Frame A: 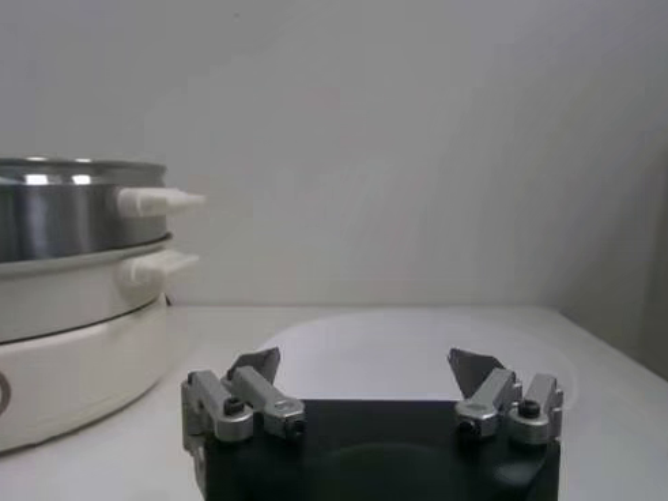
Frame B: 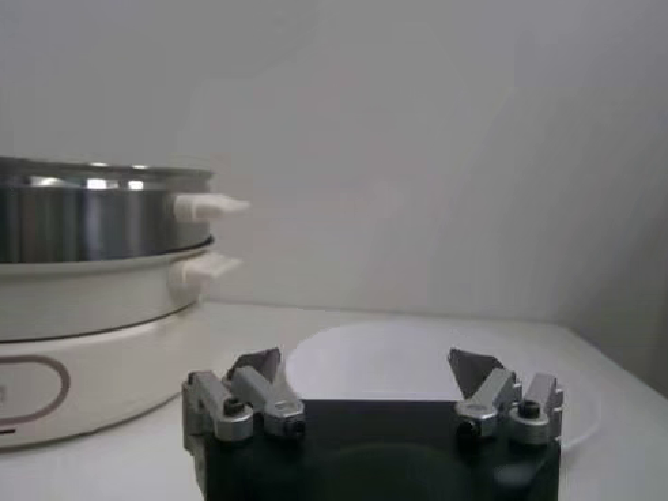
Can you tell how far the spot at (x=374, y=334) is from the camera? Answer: 58.7 cm
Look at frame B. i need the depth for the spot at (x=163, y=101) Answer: 73.6 cm
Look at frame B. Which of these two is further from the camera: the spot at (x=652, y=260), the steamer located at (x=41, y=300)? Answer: the spot at (x=652, y=260)
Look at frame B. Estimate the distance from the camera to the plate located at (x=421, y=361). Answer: 54.8 cm
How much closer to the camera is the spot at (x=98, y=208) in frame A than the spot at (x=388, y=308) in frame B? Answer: 41.2 cm
